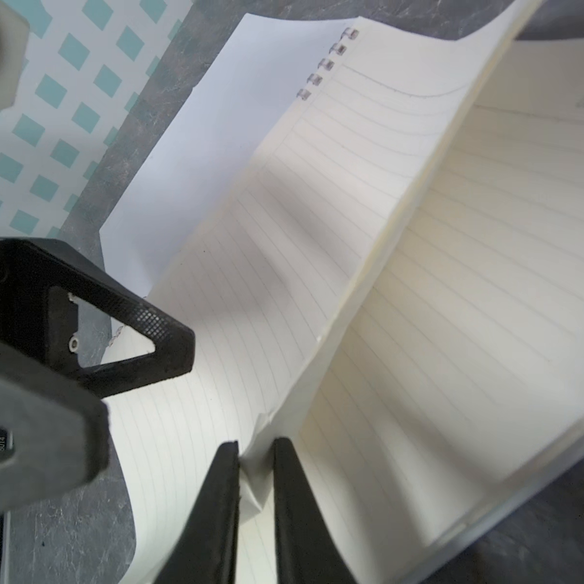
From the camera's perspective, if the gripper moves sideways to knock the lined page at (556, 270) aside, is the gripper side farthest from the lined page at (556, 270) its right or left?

left

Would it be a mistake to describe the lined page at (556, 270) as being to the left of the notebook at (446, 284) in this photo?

yes

